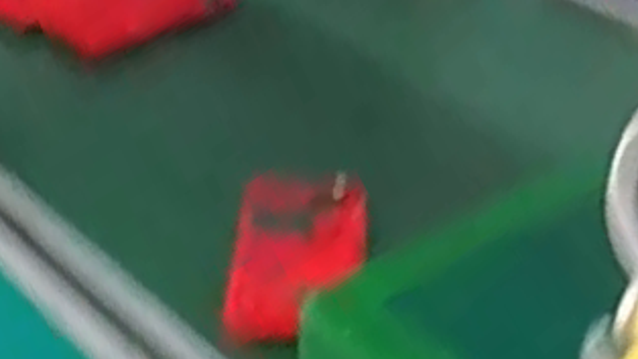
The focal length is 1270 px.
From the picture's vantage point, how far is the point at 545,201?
475 mm

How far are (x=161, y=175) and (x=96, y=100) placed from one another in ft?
0.21

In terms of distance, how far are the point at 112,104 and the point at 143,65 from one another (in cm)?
3.2

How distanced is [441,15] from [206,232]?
0.23 m

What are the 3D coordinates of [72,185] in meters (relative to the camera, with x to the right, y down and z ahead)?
(-0.160, 0.004, 0.817)

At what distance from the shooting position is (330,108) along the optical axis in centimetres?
82.8

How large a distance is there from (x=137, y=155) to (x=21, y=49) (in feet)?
0.34

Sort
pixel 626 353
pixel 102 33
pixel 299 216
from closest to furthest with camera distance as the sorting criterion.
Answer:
pixel 626 353 → pixel 299 216 → pixel 102 33

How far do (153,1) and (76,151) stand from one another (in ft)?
0.36

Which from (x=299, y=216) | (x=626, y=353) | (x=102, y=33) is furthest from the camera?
(x=102, y=33)

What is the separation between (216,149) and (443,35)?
196mm

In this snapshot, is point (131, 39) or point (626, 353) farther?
point (131, 39)

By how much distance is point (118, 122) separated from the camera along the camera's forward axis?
0.81 meters

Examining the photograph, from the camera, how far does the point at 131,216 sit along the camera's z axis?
829 millimetres

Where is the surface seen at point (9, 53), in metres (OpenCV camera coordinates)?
(-0.203, -0.083, 0.826)

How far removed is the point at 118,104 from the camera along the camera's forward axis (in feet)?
2.66

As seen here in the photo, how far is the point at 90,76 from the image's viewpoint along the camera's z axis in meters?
0.81

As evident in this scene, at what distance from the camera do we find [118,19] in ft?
2.65

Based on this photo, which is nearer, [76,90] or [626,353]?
[626,353]

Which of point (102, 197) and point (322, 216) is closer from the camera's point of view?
point (322, 216)

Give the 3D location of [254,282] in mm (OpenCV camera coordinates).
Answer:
(-30, 48, 588)

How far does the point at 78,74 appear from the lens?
2.649 ft

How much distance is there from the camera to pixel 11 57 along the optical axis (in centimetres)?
82.4
